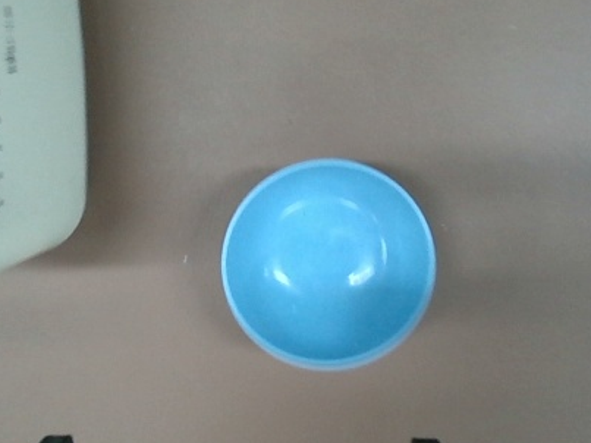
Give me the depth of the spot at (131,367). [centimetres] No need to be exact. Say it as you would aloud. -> Forty-two centimetres.
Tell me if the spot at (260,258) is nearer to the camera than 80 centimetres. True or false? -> True.
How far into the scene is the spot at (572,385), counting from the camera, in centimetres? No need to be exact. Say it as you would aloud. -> Forty-two centimetres.
